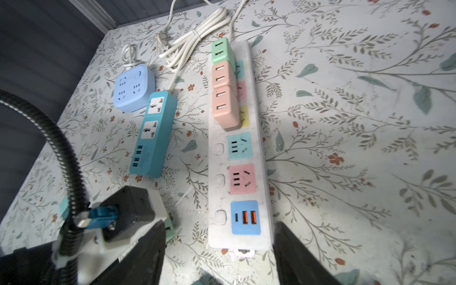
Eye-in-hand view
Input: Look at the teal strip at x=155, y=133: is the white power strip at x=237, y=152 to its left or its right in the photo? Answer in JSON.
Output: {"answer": "right"}
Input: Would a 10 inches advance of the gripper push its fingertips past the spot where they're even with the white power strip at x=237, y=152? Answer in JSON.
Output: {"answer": true}
